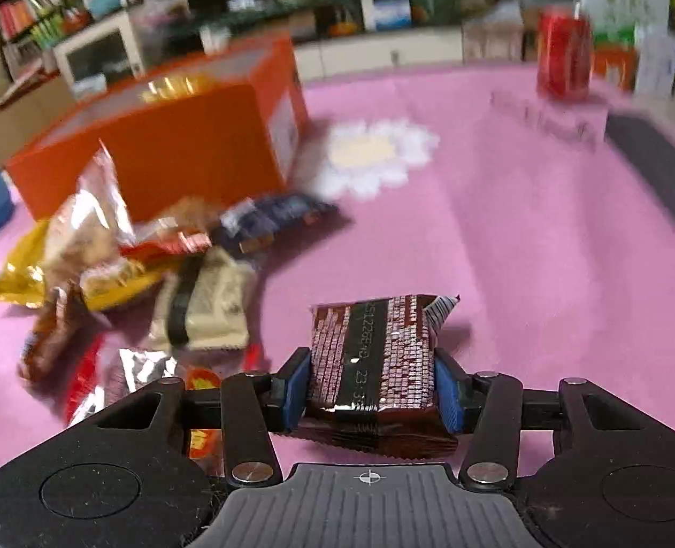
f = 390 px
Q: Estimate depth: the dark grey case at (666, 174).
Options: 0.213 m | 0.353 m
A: 0.213 m
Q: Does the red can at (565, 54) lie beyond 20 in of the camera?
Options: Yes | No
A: No
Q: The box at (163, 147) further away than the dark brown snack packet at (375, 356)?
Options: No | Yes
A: Yes
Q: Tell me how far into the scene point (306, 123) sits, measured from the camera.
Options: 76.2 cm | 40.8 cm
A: 40.8 cm
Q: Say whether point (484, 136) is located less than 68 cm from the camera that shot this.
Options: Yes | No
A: Yes
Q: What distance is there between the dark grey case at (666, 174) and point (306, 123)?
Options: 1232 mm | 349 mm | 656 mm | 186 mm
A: 349 mm
